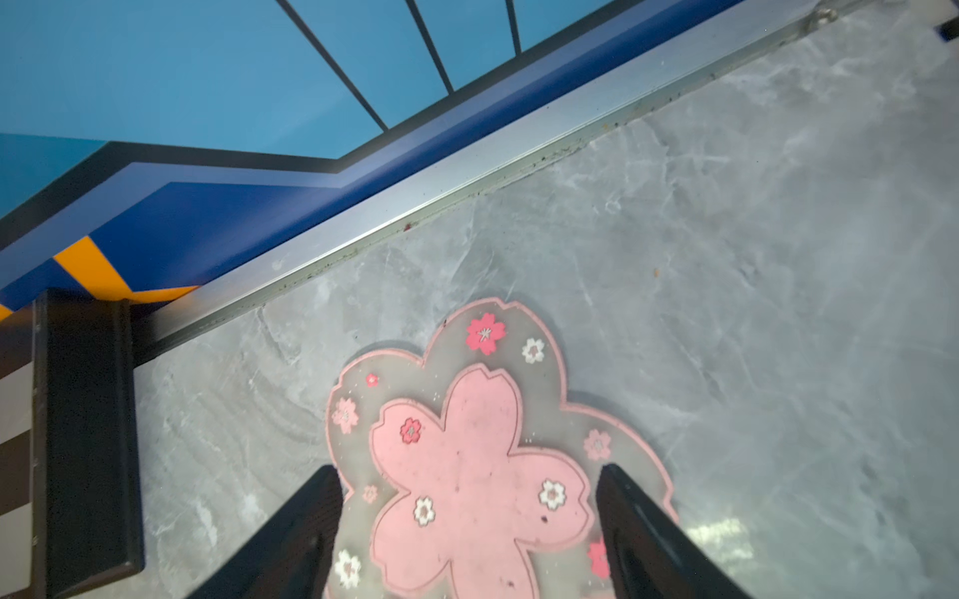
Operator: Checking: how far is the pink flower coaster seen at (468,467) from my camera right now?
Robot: 147 mm
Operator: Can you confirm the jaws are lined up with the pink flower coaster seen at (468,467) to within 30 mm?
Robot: No
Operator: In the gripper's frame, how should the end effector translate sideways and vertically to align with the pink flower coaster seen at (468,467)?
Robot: Right by 2 mm, down by 44 mm
